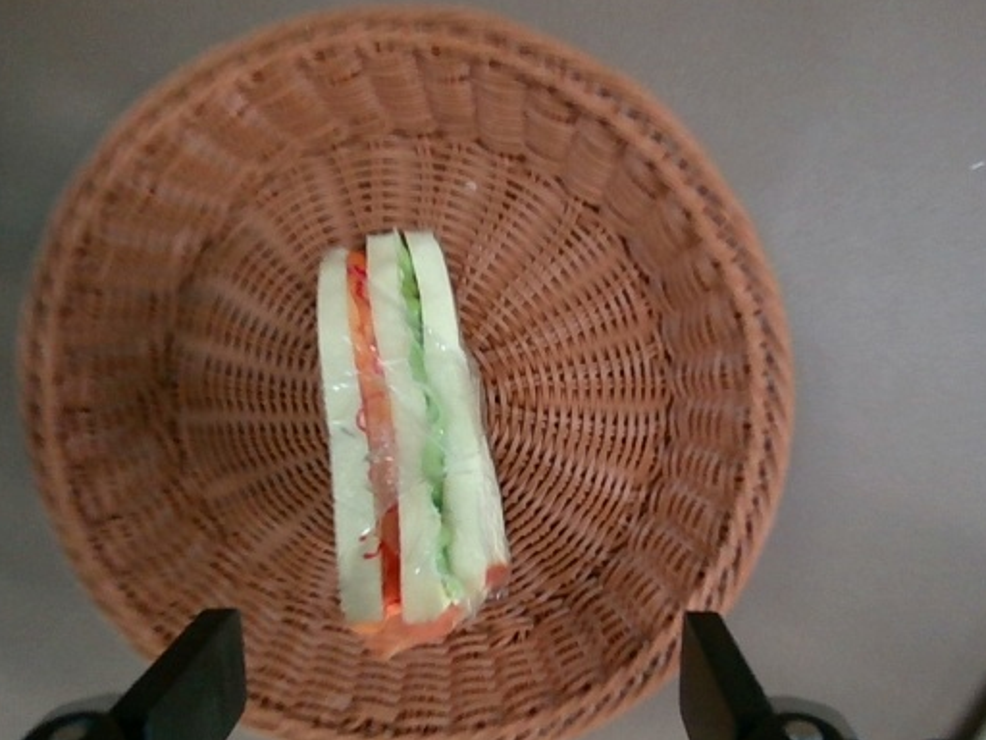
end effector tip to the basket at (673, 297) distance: 0.18 metres
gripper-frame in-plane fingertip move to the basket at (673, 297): 0.07 metres to the right and 0.06 metres up
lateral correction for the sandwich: left
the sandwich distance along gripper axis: 0.08 metres
